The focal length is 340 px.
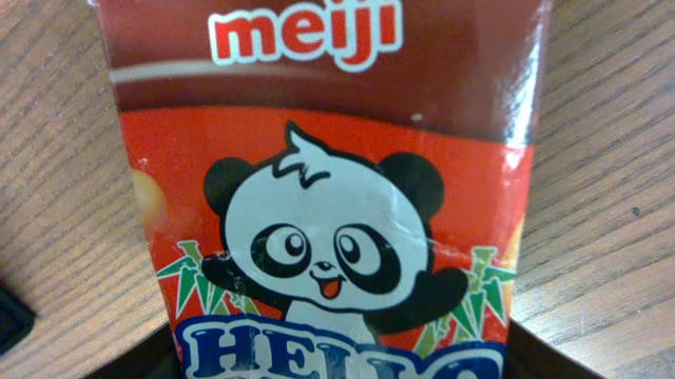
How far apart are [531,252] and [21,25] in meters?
0.152

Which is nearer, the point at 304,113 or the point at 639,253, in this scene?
the point at 304,113

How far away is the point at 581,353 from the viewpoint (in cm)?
10.7

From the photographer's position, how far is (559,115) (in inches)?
3.37

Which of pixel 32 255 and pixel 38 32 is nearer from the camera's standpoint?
pixel 38 32

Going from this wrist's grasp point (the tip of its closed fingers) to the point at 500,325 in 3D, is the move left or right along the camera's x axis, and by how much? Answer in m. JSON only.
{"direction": "right", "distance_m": 0.024}

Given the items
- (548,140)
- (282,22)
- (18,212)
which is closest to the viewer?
(282,22)

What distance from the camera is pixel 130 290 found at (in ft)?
0.373

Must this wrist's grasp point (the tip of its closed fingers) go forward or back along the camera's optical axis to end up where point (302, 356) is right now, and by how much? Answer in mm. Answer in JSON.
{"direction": "back", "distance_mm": 38}

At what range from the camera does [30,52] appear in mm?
91

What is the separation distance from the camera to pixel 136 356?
62 millimetres

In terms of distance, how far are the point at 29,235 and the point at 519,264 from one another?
154 millimetres

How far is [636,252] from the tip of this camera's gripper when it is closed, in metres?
0.087

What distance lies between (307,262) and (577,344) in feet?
0.344

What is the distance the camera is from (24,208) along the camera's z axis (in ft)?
0.352

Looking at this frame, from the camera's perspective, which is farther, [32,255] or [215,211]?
[32,255]

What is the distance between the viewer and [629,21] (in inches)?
3.07

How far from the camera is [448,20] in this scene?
0.125 feet

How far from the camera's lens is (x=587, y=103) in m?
0.084

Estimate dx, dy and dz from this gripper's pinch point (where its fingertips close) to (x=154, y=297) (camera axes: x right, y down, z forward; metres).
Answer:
(-0.060, 0.002, 0.019)

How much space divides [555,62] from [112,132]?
0.389ft

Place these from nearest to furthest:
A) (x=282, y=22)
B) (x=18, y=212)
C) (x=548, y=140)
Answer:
(x=282, y=22) → (x=548, y=140) → (x=18, y=212)

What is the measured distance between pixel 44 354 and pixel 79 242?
54 millimetres

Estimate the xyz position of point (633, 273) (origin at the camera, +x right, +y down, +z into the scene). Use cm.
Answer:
(8.6, 2.4, 9.7)

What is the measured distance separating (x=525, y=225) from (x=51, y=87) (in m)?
0.138

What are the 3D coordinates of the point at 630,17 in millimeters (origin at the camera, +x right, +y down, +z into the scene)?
(68, -39, 78)

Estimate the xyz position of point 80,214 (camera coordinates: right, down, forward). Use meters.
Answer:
(-0.079, 0.008, 0.106)
